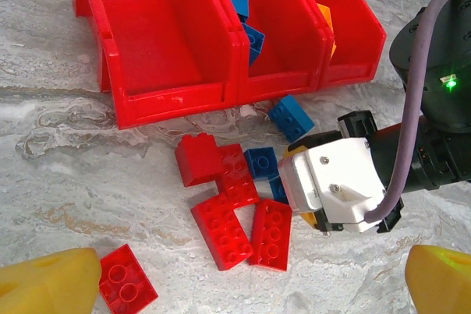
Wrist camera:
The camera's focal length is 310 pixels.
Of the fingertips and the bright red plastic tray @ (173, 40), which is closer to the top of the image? the bright red plastic tray @ (173, 40)
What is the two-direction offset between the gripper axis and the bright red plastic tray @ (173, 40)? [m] 0.090 left and 0.034 up
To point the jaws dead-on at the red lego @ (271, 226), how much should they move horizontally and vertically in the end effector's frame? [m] 0.021 right and 0.124 down
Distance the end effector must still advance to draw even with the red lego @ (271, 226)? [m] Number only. 0.167
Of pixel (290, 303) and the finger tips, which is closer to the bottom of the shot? pixel (290, 303)
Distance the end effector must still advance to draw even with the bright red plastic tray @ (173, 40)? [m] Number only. 0.304
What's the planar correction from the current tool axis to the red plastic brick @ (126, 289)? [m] 0.092 left and 0.120 down
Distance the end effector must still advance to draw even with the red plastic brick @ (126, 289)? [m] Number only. 0.089
